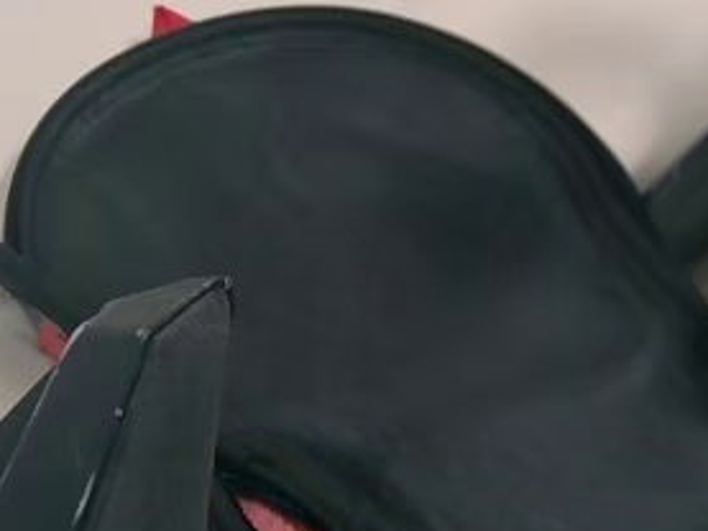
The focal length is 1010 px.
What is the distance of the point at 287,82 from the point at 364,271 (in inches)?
3.26

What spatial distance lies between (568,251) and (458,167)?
0.150 feet

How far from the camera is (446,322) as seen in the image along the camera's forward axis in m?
0.27

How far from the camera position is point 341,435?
0.806ft

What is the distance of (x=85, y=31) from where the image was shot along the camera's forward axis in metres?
0.36

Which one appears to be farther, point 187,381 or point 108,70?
point 108,70

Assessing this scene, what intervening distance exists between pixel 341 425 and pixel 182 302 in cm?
16.4

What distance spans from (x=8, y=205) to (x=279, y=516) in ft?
0.44

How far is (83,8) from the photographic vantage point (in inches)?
14.77

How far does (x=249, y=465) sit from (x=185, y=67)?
0.511 ft

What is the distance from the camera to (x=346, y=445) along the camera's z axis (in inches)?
9.59

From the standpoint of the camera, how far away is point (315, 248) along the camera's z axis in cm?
28.9

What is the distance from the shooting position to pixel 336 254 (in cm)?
28.8

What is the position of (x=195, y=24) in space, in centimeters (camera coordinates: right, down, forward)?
(-5.5, -8.5, 35.2)

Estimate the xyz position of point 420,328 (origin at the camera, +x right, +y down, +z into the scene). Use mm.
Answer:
(18, 17, 270)

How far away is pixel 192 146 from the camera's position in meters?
0.32

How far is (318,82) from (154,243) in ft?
0.27

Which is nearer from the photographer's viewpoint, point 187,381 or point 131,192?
point 187,381

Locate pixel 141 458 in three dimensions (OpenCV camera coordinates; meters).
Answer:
(-0.015, 0.014, 0.072)

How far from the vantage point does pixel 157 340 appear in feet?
0.26
